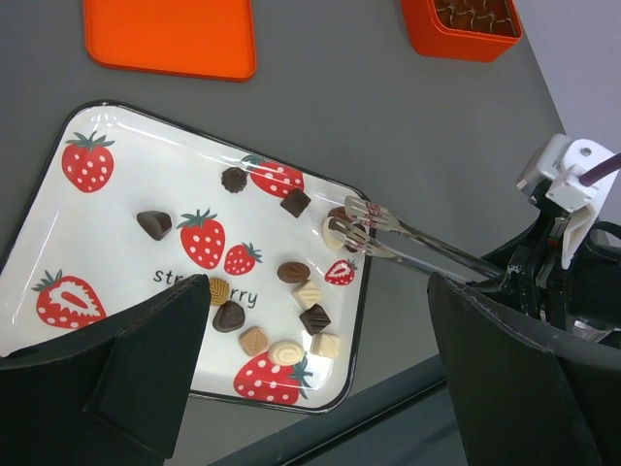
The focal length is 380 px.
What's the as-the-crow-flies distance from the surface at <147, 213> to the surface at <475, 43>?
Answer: 54.8 centimetres
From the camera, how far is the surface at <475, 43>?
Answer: 58.9 centimetres
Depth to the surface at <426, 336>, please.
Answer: 48.6 centimetres
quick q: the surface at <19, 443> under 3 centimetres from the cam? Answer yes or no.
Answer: no
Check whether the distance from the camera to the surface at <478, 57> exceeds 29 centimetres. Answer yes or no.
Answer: yes
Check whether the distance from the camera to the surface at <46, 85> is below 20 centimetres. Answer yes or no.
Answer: no
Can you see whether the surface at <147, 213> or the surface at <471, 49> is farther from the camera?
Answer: the surface at <471, 49>
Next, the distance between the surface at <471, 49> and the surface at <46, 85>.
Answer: 58.7 centimetres
